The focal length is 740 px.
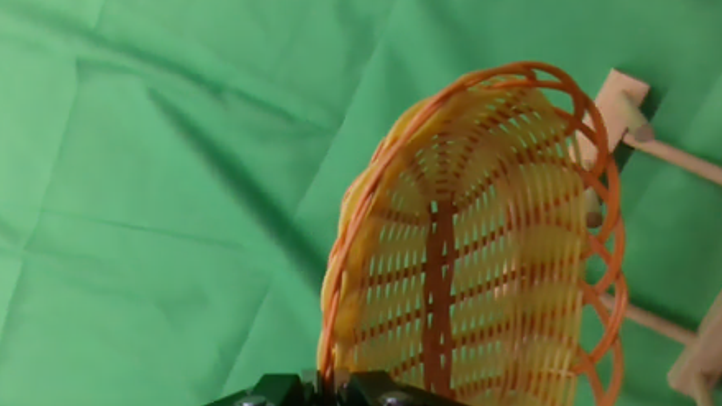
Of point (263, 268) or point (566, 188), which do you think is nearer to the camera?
point (566, 188)

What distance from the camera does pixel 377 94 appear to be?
459 mm

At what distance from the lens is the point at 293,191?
0.493 meters

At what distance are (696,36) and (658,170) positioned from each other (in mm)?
76

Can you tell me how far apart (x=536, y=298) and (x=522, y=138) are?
0.172 feet

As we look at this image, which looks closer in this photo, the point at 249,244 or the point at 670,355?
the point at 670,355

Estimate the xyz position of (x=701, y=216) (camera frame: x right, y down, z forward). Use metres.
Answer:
(0.193, 0.007, 0.432)

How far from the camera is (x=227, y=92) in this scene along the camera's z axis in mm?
484

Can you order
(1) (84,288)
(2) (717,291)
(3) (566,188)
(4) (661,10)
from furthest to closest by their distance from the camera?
(1) (84,288) → (2) (717,291) → (4) (661,10) → (3) (566,188)

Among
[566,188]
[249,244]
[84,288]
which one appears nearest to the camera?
[566,188]

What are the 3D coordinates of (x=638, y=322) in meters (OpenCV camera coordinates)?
(0.166, 0.072, 0.454)

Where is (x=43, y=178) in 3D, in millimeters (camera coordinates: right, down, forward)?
(-233, -18, 540)

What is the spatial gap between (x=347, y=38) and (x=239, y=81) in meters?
0.079

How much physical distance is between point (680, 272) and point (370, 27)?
0.763 feet

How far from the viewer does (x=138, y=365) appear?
22.35 inches

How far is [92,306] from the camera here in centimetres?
56.3

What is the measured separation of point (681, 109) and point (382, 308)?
273mm

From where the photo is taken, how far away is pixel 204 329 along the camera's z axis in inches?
21.38

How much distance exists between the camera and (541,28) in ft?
1.390

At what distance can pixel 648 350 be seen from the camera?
1.516 ft

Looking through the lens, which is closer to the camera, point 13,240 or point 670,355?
point 670,355

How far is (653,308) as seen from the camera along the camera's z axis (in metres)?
0.454

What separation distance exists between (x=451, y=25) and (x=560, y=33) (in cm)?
6.1
